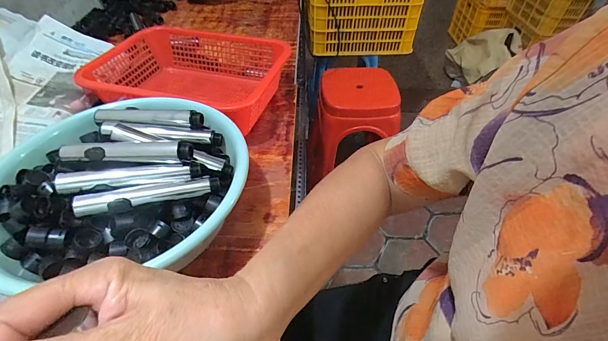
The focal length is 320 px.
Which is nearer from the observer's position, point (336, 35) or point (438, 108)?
point (438, 108)

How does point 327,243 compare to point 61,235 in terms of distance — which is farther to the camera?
point 61,235

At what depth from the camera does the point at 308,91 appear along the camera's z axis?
5.050 feet

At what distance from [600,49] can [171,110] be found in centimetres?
44.3

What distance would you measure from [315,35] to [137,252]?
104.1 centimetres

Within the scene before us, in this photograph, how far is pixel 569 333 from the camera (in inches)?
7.75

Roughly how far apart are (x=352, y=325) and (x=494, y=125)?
0.416 m

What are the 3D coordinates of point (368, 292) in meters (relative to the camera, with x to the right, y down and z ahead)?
(0.110, 0.208, 0.543)

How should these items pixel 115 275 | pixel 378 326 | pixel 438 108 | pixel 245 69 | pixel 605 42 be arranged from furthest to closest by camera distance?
pixel 245 69
pixel 378 326
pixel 438 108
pixel 605 42
pixel 115 275

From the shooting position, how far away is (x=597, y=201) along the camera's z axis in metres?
0.189

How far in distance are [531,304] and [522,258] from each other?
0.106 feet

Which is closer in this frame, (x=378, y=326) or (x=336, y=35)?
(x=378, y=326)

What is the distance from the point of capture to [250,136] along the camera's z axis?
57.7cm

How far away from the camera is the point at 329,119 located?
1047mm

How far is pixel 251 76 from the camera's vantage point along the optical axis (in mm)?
690

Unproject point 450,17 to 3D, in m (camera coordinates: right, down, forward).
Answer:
(0.979, -1.023, 2.136)

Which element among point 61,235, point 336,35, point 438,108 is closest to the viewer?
point 438,108

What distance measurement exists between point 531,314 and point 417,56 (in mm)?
2195

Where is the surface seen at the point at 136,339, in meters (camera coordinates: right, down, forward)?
(-0.070, 0.071, 0.134)

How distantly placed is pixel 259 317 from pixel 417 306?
294 mm

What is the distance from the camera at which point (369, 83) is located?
109.5 centimetres

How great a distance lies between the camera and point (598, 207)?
0.620 ft

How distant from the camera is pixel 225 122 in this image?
456mm
